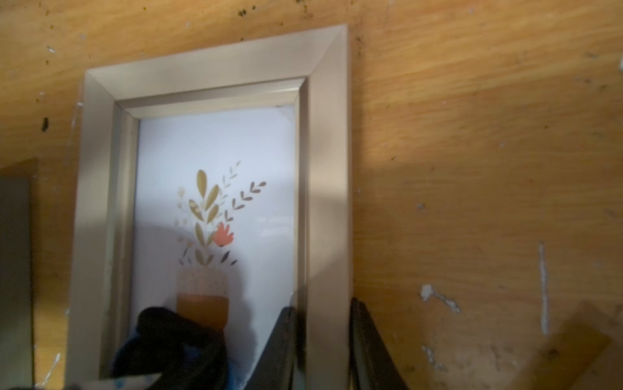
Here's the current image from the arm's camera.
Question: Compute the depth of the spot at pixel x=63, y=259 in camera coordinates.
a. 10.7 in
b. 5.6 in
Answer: b

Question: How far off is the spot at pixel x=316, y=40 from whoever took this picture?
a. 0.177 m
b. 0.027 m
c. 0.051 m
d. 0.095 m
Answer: d

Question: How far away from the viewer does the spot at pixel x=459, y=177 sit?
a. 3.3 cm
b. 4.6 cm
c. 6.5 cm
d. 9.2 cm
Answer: d

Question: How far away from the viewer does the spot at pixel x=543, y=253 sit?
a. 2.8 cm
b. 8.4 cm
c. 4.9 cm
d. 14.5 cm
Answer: b

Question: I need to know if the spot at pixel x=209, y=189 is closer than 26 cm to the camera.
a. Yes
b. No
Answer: a

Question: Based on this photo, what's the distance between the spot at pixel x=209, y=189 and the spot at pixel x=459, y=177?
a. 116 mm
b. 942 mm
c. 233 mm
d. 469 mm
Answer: a

